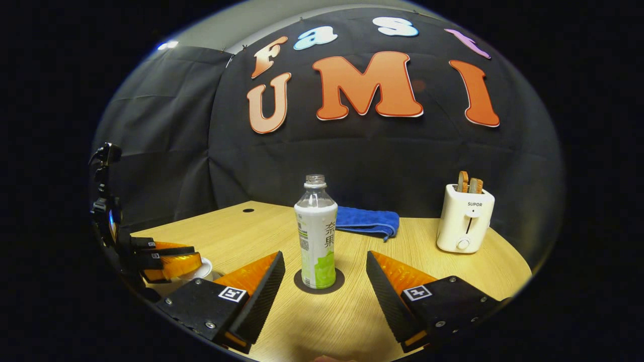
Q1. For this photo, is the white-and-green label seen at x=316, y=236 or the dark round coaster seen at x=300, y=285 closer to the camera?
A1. The white-and-green label is nearer the lens.

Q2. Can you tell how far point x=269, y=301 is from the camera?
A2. Point x=269, y=301 sits about 84 millimeters away.

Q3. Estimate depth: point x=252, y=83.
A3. Around 644 millimeters.

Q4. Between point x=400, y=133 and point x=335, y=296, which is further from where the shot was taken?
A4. point x=400, y=133

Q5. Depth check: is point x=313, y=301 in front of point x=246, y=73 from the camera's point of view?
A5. yes

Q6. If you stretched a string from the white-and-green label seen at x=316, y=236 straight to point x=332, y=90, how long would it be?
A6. About 535 millimeters apart.

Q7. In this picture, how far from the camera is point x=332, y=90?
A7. 482 millimeters, roughly.

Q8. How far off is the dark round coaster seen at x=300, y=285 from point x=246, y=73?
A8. About 1116 millimeters.

